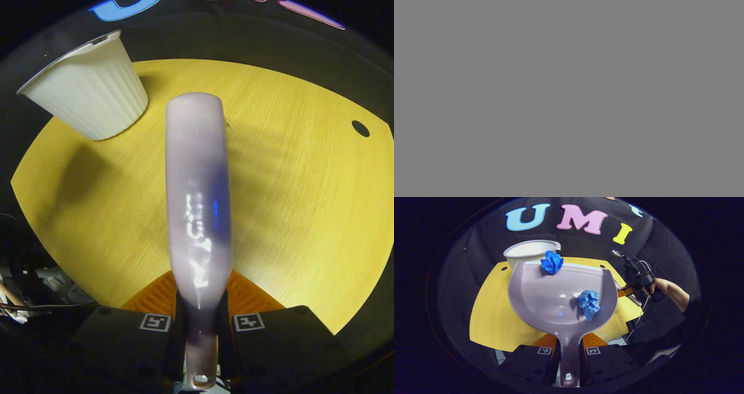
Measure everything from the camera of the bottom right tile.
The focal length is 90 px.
Checking point (574, 273) against point (547, 352), the one with less depth is point (547, 352).
The camera's distance to the grey dustpan at pixel (547, 300) comes out to 16 centimeters.
In camera coordinates, point (543, 353) has a depth of 7 centimeters.
